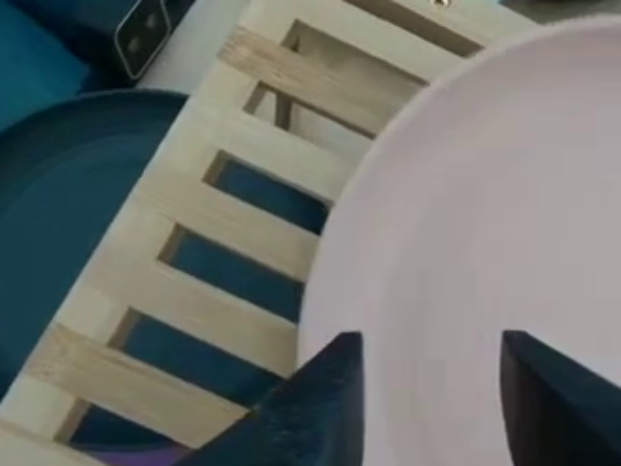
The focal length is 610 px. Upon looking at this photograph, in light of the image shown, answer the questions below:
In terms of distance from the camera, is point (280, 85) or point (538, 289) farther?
point (280, 85)

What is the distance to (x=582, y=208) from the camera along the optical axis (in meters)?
0.167

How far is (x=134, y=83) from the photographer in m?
0.361

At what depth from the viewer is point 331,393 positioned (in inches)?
3.08

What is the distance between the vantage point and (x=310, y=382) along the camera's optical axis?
0.083m

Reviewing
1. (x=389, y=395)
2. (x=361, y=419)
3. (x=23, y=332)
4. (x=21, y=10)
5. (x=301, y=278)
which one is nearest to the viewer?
(x=361, y=419)

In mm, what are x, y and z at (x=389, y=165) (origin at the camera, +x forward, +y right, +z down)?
(152, 20, -17)

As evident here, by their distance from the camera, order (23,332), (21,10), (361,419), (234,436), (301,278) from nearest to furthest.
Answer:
(234,436) < (361,419) < (301,278) < (23,332) < (21,10)

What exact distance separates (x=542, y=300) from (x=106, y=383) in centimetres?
12.0

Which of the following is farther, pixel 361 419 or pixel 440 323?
pixel 440 323

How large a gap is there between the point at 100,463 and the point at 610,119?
16.4cm

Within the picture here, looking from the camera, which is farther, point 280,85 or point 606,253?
point 280,85

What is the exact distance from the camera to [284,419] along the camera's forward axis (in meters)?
0.071

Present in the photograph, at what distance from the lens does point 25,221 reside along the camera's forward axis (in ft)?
1.029

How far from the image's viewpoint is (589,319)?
0.537 feet

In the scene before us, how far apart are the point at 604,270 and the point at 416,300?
5.7cm

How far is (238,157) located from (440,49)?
8.0cm

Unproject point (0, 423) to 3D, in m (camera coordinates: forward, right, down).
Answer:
(0.163, -0.077, 0.048)

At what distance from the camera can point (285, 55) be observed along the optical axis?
0.202 meters

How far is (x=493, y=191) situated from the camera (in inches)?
6.48

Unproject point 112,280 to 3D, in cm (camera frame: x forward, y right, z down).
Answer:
(17.6, -5.4, 1.3)

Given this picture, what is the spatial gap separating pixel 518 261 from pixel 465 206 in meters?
0.022

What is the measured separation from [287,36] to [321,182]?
0.053 m
